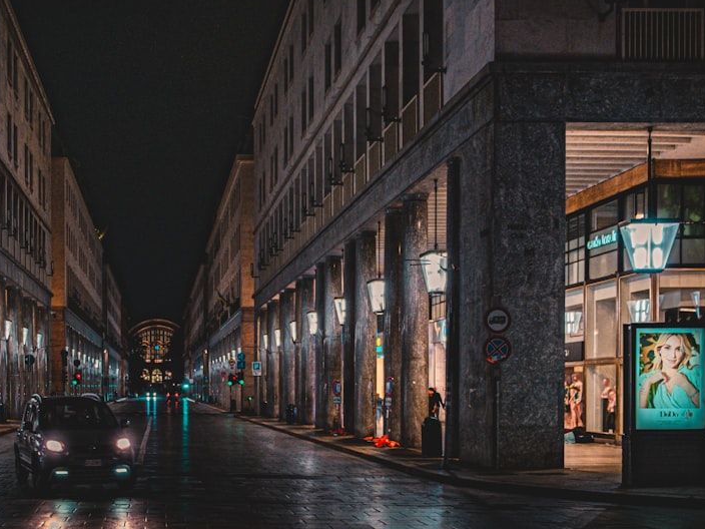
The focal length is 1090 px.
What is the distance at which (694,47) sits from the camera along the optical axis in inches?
853

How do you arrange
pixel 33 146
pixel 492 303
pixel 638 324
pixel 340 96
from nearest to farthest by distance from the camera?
pixel 638 324, pixel 492 303, pixel 340 96, pixel 33 146

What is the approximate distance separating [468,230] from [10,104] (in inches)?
1538

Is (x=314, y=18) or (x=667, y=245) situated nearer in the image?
(x=667, y=245)

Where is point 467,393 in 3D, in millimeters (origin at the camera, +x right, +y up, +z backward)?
(2403, -2701, -22882)

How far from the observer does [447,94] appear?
81.9ft

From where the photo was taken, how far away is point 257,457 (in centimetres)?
2677

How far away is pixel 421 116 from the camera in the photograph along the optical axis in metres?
27.3

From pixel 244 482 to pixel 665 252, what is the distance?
8.80 m

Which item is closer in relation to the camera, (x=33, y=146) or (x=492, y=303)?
(x=492, y=303)

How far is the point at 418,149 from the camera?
27.3m

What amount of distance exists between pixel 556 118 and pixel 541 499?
25.8 ft

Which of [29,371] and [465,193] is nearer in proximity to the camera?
[465,193]

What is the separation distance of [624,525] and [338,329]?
26.4m

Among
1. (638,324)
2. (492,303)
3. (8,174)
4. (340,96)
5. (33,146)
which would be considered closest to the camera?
(638,324)

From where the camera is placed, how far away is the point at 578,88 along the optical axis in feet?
69.7

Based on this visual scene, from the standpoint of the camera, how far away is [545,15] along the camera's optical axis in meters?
21.4

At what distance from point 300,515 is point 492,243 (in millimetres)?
8337

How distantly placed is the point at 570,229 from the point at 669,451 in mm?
14565

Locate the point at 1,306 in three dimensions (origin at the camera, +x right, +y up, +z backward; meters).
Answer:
(-17.15, -2.03, -52.52)

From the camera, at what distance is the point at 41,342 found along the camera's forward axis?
6933cm

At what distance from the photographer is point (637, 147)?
2450 centimetres

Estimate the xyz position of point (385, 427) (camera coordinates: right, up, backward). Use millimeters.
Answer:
(923, -4624, -30889)
